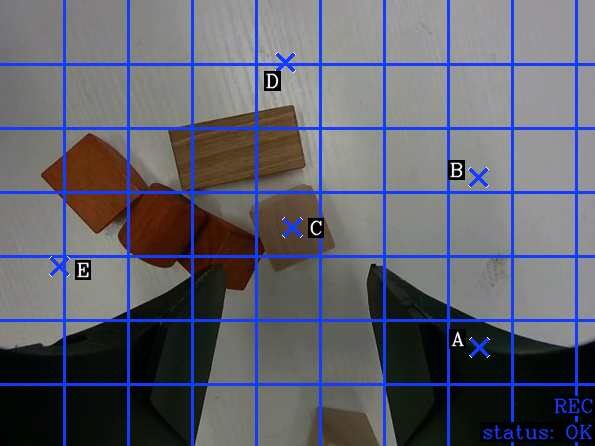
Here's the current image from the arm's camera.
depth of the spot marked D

about 180 mm

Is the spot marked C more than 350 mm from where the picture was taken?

no

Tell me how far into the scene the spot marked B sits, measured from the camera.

about 195 mm

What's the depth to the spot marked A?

about 63 mm

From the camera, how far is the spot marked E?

about 184 mm

